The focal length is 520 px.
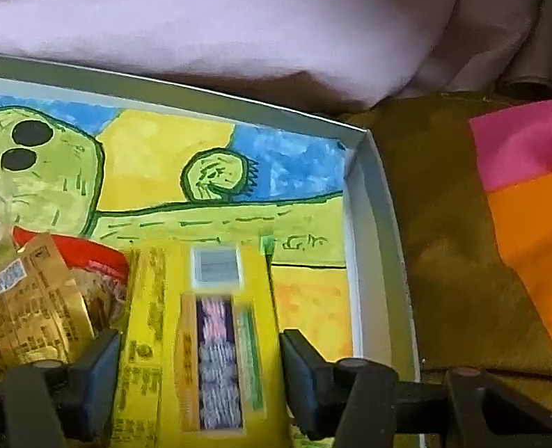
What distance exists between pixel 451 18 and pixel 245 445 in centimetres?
35.7

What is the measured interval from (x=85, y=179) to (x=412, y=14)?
0.26 metres

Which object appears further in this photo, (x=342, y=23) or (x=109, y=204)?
(x=342, y=23)

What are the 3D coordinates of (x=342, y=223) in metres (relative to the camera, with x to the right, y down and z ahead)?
(0.035, 0.000, 0.269)

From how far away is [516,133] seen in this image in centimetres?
22.9

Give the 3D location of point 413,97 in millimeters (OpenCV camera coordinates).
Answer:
(94, -85, 334)

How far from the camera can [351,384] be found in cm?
9.9

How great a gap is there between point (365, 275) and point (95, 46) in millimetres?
206

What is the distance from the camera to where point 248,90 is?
0.32 m

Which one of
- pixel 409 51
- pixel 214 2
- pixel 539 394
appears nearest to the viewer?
pixel 539 394

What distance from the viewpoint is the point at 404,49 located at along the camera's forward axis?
34.5cm

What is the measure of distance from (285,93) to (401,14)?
114 millimetres

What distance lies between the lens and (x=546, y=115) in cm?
22.8

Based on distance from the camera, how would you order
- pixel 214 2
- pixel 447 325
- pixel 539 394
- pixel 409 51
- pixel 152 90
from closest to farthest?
pixel 539 394, pixel 447 325, pixel 152 90, pixel 214 2, pixel 409 51

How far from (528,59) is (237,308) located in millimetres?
326

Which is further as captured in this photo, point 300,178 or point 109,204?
point 300,178

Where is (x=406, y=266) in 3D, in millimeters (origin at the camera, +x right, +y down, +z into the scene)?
(58, 19, 225)

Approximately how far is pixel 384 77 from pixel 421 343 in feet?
0.67

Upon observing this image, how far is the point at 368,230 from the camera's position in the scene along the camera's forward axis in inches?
9.80

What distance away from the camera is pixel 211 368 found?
126mm

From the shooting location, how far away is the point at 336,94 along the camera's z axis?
1.088ft

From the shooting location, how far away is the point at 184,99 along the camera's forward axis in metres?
0.28

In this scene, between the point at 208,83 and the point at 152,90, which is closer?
the point at 152,90
